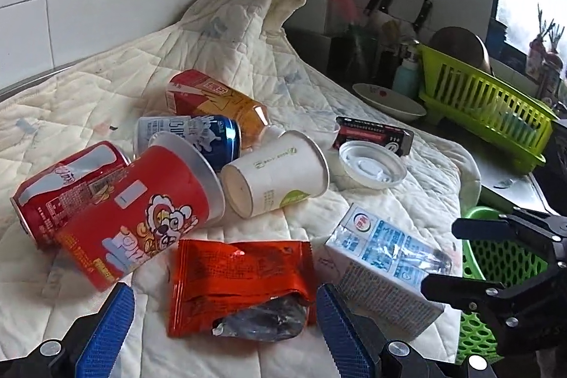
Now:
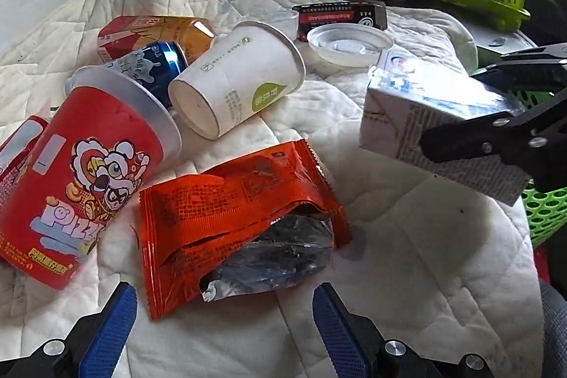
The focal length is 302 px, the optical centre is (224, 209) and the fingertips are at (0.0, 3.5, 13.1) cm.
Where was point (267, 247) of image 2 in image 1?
[262, 312]
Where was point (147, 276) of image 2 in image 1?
[173, 305]
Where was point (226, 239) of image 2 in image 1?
[238, 299]
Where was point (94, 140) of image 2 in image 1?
[168, 198]
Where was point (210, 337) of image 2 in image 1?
[207, 358]
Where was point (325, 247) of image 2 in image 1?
[299, 322]
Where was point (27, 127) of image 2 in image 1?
[101, 149]
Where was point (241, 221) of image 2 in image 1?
[251, 290]
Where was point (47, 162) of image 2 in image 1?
[127, 200]
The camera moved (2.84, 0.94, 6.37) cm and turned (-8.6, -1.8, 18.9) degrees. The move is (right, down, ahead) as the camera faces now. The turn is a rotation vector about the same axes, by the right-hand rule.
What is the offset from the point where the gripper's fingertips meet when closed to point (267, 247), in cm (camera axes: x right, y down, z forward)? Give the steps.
In image 1: (262, 312)
Lens distortion: too large to triangulate
Depth by eye ≈ 12.9 cm
Right of the camera = (x - centre x) · depth / focal length = (267 - 224) · 12.9 / 302 = 1.8 cm
Down from the camera = (y - centre y) · depth / focal length = (247 - 209) · 12.9 / 302 = 1.6 cm
Offset = (right, down, depth) - fingertips = (1.8, 1.6, 12.9) - (0.0, 3.5, 13.1) = (1.8, -1.9, -0.2) cm
If I closed now, would that point be between the fingertips? no
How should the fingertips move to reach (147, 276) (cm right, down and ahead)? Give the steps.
In image 1: (173, 305)
Lens distortion: small
With the camera's turn undone = (173, 305) rotated by (8.6, 1.8, -18.9) degrees = (209, 267)
Shift in x = 209 - 147 = 62 px
Pixels from centre = 209 - 224 = -15 px
Depth = (focal length · move right - pixels from centre · move ahead) / shift = (302 · 2.84 - (-15) · 6.37) / 62 = (857.68 - (-95.55)) / 62 = 953.23 / 62 = 15.4 cm
Right of the camera ≈ -4.1 cm
Down from the camera ≈ 3.5 cm
Offset = (right, down, depth) - fingertips = (-4.1, 3.5, 15.4) - (0.0, 3.5, 13.1) = (-4.1, 0.0, 2.3) cm
If I closed now, would that point be between the fingertips? no
